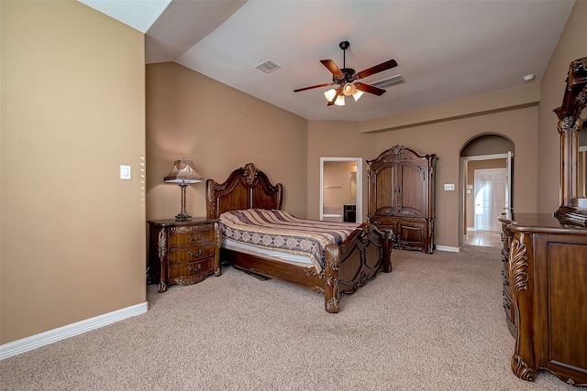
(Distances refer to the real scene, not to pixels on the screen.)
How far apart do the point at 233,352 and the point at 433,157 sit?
473 centimetres

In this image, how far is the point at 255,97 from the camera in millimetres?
4520

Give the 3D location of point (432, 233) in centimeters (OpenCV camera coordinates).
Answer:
(269, 73, 482)

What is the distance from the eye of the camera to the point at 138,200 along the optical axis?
229 centimetres

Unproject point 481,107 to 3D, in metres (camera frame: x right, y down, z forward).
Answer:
(3.31, -1.55, 4.38)

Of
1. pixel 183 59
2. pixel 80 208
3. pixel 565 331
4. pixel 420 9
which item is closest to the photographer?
pixel 565 331

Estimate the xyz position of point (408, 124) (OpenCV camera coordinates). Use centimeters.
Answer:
(241, -150, 521)

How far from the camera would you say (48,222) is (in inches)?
72.4

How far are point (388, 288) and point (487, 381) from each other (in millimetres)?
1452

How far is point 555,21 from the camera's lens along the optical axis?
2492 millimetres

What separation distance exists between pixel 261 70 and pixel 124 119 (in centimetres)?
205

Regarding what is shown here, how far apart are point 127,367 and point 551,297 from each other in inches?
99.3

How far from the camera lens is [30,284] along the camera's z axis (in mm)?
1763

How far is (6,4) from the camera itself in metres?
1.67

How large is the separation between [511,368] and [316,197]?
4370 millimetres

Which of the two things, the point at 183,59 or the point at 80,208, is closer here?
the point at 80,208

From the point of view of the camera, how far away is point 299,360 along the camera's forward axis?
162cm

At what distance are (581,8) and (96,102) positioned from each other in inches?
165

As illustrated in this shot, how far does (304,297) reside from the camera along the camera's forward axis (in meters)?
2.67

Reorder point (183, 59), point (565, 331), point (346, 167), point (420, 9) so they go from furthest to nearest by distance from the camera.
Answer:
point (346, 167), point (183, 59), point (420, 9), point (565, 331)

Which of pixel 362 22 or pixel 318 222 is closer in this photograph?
pixel 362 22

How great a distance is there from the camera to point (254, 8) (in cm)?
234
